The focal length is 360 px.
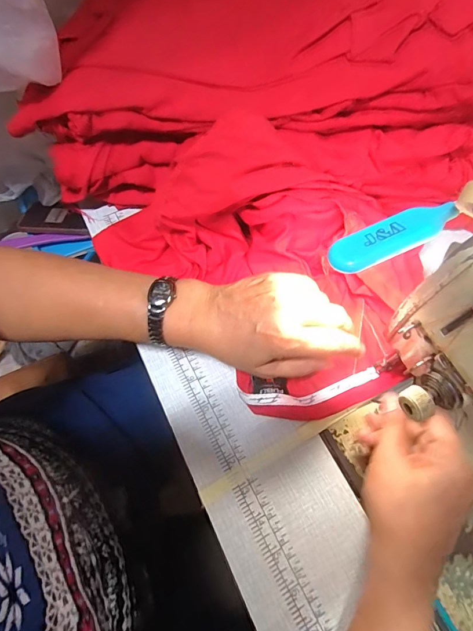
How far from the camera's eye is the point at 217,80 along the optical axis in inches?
13.94

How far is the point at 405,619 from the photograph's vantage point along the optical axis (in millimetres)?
231

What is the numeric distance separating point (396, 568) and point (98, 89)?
1.476 ft

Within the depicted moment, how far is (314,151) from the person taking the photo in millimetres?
368

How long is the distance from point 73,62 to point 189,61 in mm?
114

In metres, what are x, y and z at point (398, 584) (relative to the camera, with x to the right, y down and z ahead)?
(0.099, 0.162, 0.241)

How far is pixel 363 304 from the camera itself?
37.5 cm

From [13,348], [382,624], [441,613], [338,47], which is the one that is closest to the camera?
[382,624]

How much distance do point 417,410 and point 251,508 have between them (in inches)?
6.67

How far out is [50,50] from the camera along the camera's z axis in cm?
30.3

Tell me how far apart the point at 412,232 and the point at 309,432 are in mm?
200

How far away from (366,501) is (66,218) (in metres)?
0.58

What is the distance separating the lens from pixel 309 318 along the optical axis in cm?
27.6

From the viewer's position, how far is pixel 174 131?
0.36 m

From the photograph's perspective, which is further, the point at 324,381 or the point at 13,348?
the point at 13,348

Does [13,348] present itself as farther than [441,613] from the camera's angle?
Yes

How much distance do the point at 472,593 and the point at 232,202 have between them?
360mm

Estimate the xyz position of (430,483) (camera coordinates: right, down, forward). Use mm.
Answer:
(130, 110, 256)

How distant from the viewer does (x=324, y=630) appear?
291mm

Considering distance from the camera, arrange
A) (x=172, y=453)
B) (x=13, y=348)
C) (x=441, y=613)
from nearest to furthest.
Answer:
(x=441, y=613) → (x=172, y=453) → (x=13, y=348)

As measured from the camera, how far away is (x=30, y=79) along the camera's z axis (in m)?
0.33

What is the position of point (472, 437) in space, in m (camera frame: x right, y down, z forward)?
(0.221, 0.111, 0.355)

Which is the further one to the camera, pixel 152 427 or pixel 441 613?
pixel 152 427
